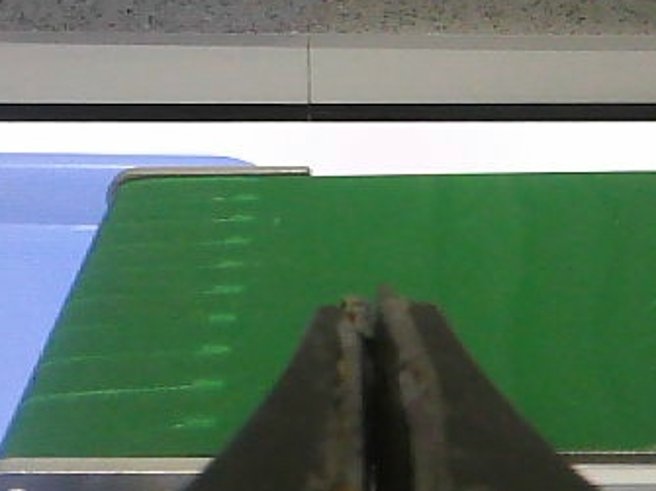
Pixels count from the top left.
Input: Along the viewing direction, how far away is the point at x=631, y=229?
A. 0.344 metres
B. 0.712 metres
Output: A
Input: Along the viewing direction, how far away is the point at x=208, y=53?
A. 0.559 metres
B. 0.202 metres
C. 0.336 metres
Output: A
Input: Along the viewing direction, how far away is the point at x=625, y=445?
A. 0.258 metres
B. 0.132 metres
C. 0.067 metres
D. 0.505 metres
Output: A
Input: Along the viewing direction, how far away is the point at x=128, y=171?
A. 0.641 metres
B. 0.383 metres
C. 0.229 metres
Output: B
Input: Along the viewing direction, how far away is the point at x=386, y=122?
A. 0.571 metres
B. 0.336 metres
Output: A
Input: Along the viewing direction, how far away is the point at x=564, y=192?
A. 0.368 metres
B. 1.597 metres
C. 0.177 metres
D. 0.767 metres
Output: A
